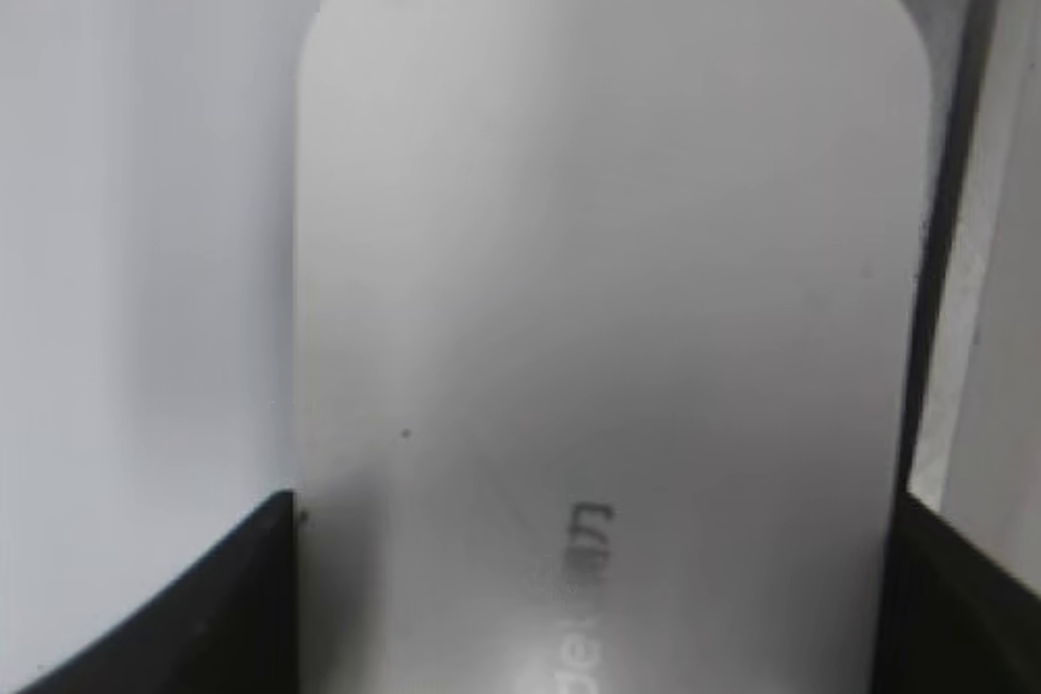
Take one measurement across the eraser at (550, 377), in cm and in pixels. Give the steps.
Real size: about 5.9 cm
Opposite edges: (295, 377), (904, 379)
Size in pixels = sqrt((904 - 295)^2 + (379 - 377)^2) = 609 px
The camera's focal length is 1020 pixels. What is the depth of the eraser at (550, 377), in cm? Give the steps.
Depth = focal length * real size / size in pixels = 1020 * 5.9 / 609 = 9.9 cm
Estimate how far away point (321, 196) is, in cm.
9.8
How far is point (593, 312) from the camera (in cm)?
9.8
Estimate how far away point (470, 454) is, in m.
0.10
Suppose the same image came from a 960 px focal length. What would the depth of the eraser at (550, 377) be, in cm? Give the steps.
Depth = focal length * real size / size in pixels = 960 * 5.9 / 609 = 9.3 cm
